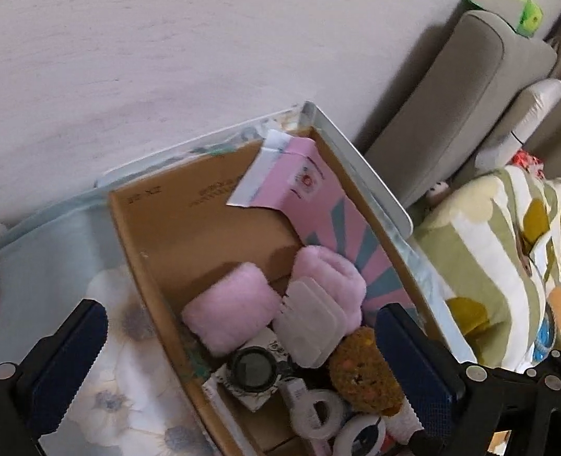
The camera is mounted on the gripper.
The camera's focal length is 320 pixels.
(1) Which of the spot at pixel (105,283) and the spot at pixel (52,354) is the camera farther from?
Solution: the spot at pixel (105,283)
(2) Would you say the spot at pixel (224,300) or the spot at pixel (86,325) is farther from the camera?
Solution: the spot at pixel (224,300)
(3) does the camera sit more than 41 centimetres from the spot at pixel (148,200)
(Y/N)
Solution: N
